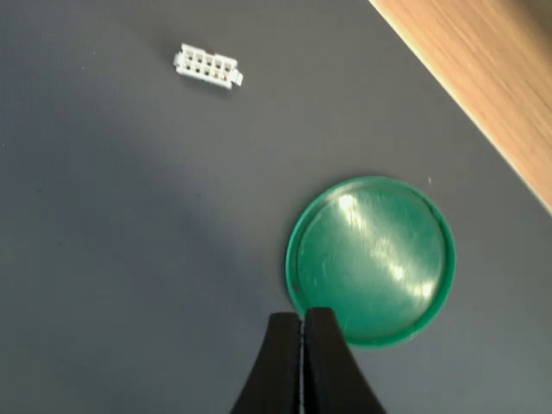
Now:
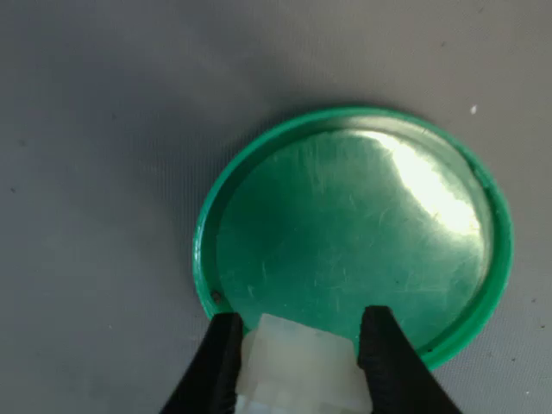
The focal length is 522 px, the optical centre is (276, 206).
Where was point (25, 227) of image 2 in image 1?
[191, 244]
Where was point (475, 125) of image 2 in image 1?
[431, 190]
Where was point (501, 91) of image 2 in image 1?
[442, 173]
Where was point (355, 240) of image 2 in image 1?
[373, 251]
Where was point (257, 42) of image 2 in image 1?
[324, 147]
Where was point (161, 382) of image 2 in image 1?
[256, 347]
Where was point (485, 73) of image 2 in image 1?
[434, 164]
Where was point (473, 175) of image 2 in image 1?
[431, 215]
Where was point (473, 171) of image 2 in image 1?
[432, 212]
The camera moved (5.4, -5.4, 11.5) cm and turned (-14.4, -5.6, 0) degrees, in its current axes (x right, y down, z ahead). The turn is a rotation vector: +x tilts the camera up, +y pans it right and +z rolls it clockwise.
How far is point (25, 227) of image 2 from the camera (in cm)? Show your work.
Same point in image 1: (191, 244)
Lens distortion: small
With the camera's turn undone = (191, 244) rotated by (14.4, 5.6, 0) degrees = (242, 112)
Parallax in x = 242 - 25 = 217 px
Pixels from centre = 242 - 276 = -34 px
Depth = (focal length · move right - pixels from centre · move ahead) / parallax = (522 · 5.4 - (-34) · 11.5) / 217 = (2818.8 - (-391)) / 217 = 3209.8 / 217 = 14.8 cm
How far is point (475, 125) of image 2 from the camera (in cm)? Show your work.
Same point in image 1: (431, 190)
Lens distortion: small
With the camera's turn undone = (431, 190) rotated by (14.4, 5.6, 0) degrees = (496, 52)
Parallax in y = 52 - 125 = -73 px
Pixels from centre = 52 - 206 = -154 px
Depth = (focal length · move down - pixels from centre · move ahead) / parallax = (522 · (-5.4) - (-154) · 11.5) / (-73) = (-2818.8 - (-1771)) / (-73) = -1047.8 / (-73) = 14.4 cm
